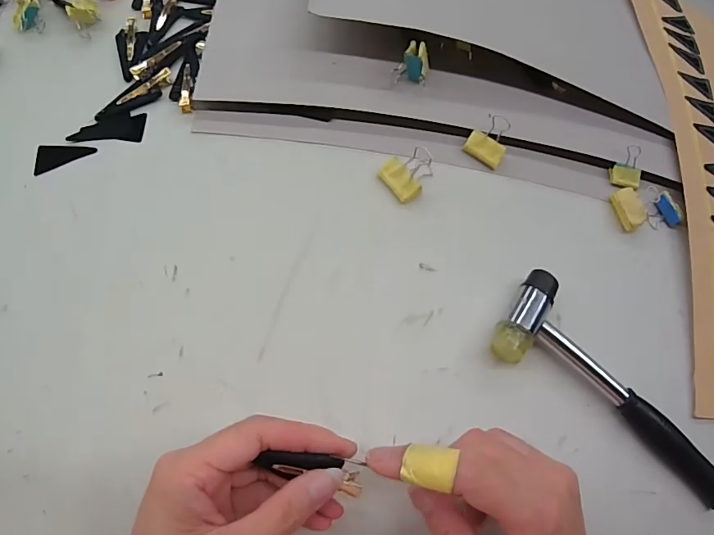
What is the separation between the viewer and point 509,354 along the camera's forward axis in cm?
28.3

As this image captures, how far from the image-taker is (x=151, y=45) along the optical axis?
0.34 meters

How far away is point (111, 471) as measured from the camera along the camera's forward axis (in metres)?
0.25

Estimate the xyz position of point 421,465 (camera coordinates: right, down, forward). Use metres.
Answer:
(0.030, 0.084, 0.206)

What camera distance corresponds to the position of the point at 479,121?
1.123 ft

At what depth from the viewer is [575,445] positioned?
290mm

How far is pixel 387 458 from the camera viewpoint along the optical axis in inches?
8.49

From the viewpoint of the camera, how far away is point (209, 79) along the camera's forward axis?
329mm

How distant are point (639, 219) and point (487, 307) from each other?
0.496 ft

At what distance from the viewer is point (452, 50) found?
0.35 meters

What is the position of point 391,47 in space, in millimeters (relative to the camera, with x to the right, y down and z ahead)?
(30, -164, 353)

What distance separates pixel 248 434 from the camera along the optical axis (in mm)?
210

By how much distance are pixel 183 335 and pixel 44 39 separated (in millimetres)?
299

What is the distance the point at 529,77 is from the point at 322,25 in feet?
0.52

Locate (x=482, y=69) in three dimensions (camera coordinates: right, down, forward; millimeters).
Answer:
(96, -146, 347)

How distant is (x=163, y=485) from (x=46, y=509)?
11.6 centimetres
